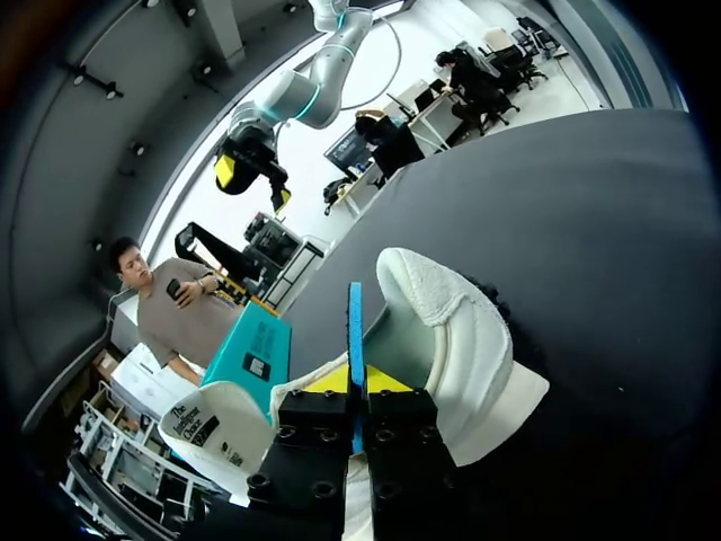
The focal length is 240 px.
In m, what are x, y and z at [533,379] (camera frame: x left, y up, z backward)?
(-0.093, -0.055, -0.093)

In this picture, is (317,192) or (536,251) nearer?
(536,251)

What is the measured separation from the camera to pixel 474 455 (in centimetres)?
9.1

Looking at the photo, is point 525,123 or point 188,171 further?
point 188,171

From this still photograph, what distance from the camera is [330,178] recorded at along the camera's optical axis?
2889 millimetres

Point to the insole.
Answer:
[356,320]

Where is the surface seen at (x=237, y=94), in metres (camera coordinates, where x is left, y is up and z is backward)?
(1.504, 2.252, -2.009)

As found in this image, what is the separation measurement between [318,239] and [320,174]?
860 millimetres

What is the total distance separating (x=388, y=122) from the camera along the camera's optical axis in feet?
5.371

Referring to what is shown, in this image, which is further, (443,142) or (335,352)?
(443,142)

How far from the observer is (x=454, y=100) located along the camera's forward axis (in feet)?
8.397

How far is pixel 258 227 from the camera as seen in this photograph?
246.7 centimetres

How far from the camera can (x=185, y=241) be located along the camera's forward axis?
1868mm

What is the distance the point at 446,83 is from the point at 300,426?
3914 millimetres

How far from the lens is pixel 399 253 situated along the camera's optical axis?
0.104 m

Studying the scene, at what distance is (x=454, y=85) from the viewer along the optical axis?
2043 millimetres

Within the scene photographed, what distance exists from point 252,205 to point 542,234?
3077 mm

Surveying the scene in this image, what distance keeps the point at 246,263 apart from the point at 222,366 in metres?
2.011
